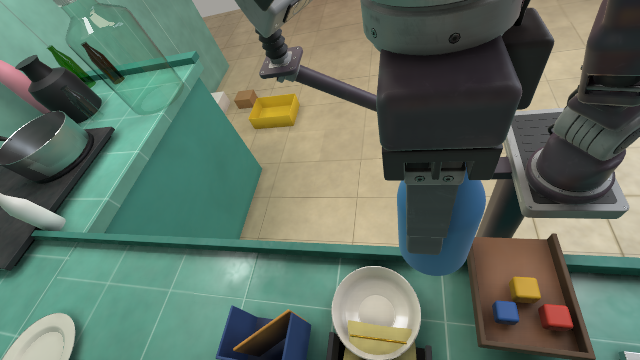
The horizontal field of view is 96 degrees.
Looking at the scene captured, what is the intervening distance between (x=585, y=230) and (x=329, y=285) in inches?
55.93

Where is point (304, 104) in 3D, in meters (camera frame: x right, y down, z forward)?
(-0.131, -0.640, 2.471)

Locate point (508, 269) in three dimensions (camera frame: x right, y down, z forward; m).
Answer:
(0.352, 0.167, 0.544)

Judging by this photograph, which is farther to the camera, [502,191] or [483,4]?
[502,191]

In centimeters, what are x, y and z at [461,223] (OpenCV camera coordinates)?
(10.1, 3.1, 20.7)

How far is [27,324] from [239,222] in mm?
1096

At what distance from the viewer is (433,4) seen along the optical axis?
99 mm

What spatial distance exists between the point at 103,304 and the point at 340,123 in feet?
5.87

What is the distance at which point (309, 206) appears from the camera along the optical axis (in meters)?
1.86

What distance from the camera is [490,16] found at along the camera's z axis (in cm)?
10.2

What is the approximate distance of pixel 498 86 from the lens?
0.10m

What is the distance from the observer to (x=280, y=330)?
0.56m

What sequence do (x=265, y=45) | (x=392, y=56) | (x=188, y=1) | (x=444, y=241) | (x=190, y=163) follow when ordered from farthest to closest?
(x=188, y=1) > (x=190, y=163) > (x=265, y=45) > (x=444, y=241) > (x=392, y=56)

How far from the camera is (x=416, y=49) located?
11.2 cm

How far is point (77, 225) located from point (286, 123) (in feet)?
5.14

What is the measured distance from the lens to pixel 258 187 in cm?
206.5

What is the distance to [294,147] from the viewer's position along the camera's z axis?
2.20 m

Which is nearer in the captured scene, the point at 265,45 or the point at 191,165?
the point at 265,45

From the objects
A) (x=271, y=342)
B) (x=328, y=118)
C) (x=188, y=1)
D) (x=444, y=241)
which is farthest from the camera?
(x=188, y=1)

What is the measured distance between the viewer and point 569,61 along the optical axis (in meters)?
1.99

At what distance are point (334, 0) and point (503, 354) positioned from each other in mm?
3830

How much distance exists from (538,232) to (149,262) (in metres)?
1.66

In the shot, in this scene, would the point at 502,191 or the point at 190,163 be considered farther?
the point at 190,163
